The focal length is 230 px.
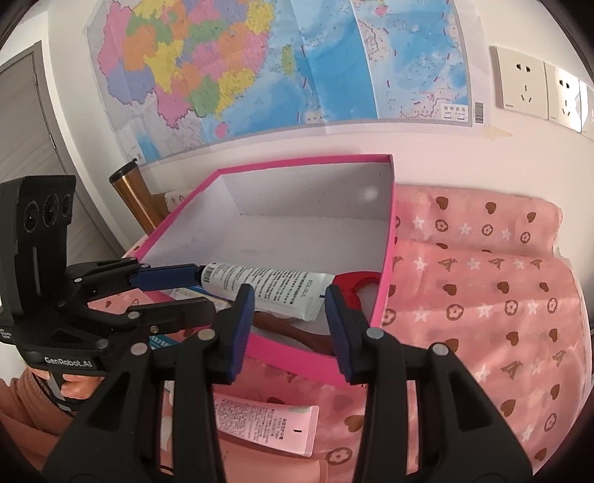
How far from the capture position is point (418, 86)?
0.198 metres

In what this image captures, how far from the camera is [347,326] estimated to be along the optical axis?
8.0 cm

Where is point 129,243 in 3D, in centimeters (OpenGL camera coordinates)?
(-105.8, -5.9, -124.1)

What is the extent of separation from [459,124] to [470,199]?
100 mm

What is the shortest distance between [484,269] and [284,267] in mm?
268

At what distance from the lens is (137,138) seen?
1.639 feet

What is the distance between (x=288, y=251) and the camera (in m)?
0.328

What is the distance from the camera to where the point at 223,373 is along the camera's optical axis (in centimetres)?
6.2

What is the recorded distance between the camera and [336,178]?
11.71 inches

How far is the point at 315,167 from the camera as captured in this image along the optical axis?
29.9 cm

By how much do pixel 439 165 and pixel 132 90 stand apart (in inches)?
26.14

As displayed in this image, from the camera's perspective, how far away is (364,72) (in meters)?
0.217

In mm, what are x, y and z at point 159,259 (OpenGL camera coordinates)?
(-183, -34, -282)

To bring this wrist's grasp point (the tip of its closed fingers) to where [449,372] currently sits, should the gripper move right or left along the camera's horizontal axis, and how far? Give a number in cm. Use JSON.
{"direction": "right", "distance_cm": 5.1}

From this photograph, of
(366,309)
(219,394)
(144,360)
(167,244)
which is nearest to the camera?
(144,360)

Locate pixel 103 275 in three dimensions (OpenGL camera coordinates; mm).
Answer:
(-139, -30, -127)

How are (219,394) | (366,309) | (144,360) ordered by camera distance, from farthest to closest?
1. (366,309)
2. (219,394)
3. (144,360)

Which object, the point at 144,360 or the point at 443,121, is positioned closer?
the point at 144,360

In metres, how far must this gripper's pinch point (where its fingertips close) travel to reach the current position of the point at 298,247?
0.201

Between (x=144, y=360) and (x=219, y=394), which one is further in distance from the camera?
(x=219, y=394)

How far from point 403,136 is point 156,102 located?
0.491 m

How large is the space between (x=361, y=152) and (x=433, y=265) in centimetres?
18.1

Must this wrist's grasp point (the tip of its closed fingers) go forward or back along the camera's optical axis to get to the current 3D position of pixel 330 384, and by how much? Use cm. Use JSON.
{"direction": "forward", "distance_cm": 4.5}

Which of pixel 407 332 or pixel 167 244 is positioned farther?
pixel 167 244

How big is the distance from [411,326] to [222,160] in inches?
16.44

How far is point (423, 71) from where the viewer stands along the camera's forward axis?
182 mm

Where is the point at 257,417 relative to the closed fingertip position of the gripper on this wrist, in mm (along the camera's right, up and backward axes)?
(-29, -122, -21)
